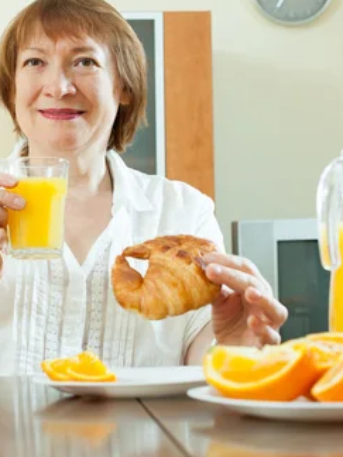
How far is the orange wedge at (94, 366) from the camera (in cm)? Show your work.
Edge pixels: (66, 371), (114, 373)
Physical span ≈ 5.0 cm
Span in the image = √((114 − 66)² + (373 − 371)²) = 48 px
Focal length ≈ 1100 px
Distance = focal length × physical span / span in the image = 1100 × 5.0 / 48 = 114.6 cm
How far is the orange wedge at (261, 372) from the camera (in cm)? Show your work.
Edge pixels: (204, 375), (320, 372)
Physical span ≈ 9.7 cm
Span in the image = √((320 − 204)² + (375 − 372)²) = 116 px
Distance = focal length × physical span / span in the image = 1100 × 9.7 / 116 = 92.0 cm
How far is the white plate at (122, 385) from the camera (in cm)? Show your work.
Edge pixels: (41, 384), (204, 378)
Physical span ≈ 16.3 cm
Span in the image = √((204 − 41)² + (384 − 378)²) = 163 px
Distance = focal length × physical span / span in the image = 1100 × 16.3 / 163 = 110.0 cm
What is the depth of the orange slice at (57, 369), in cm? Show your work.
Edge pixels: (40, 367), (68, 367)
Physical span ≈ 2.9 cm
Span in the image = 68 − 40 = 28 px
Distance = focal length × physical span / span in the image = 1100 × 2.9 / 28 = 113.9 cm
